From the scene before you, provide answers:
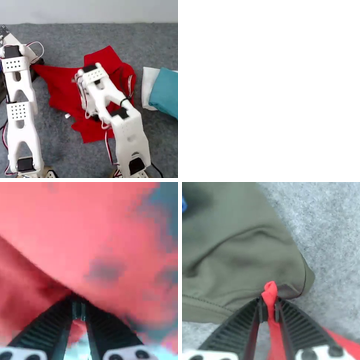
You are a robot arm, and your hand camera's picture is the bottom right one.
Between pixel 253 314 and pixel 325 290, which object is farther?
pixel 325 290

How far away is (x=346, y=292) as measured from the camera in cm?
20.3

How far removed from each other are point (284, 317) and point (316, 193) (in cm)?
13.4

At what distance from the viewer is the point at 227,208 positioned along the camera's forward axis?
15.2 centimetres

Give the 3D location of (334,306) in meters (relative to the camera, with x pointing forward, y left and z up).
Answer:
(0.203, -0.076, -0.043)

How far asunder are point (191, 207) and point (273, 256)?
0.08 m

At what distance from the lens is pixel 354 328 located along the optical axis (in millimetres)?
211

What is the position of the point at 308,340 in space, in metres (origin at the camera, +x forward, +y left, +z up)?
(0.086, -0.019, -0.035)

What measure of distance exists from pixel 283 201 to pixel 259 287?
9.0 cm

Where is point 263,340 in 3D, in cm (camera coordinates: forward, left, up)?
(19.0, 0.9, -7.6)

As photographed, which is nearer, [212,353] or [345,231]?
[212,353]

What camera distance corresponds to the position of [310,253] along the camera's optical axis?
18.7 cm

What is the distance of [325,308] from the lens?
0.664ft

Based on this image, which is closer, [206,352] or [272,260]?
[206,352]

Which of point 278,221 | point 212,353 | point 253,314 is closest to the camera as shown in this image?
point 212,353

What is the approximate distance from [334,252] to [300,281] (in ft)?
0.18

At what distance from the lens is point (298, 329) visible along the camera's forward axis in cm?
9.5

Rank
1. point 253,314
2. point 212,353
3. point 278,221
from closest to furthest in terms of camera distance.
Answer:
point 212,353 < point 253,314 < point 278,221

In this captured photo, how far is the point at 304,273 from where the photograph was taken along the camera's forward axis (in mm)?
174

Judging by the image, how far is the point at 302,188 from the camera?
17.2 centimetres

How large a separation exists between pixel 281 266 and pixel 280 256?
0.035ft

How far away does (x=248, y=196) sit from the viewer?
0.15 metres

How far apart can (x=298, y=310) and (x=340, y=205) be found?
13.3cm
